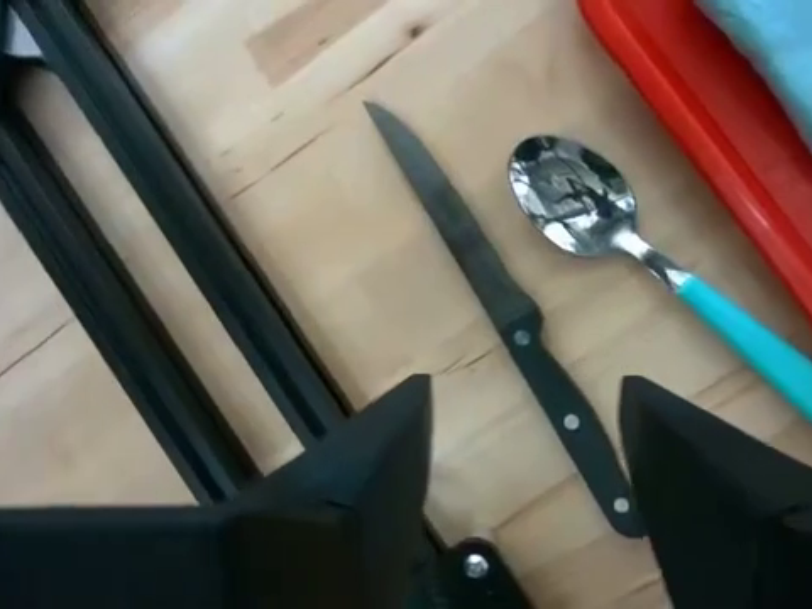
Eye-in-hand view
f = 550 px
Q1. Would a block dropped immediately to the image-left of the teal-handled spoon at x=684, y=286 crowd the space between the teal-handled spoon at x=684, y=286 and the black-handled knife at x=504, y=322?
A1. yes

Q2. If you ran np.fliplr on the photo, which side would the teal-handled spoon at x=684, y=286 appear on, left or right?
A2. left

